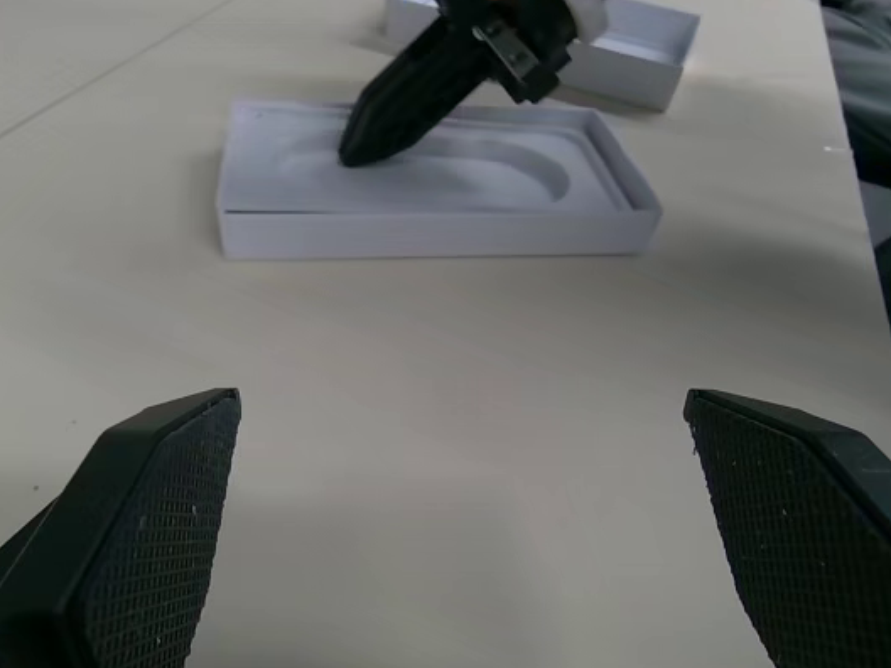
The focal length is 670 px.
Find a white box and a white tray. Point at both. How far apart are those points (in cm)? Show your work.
White box: pixel (633, 64), depth ~ 35.6 cm
White tray: pixel (529, 181), depth ~ 29.7 cm
Gap in the image plane ~ 10.4 cm
Depth gap = 35.6 - 29.7 = 5.9 cm
Total distance = sqrt(gap in the image plane**2 + depth gap**2) = sqrt(10.4**2 + 5.9**2) = 12.0 cm
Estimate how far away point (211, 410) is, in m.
0.09
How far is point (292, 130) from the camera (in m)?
0.30
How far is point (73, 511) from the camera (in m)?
0.06
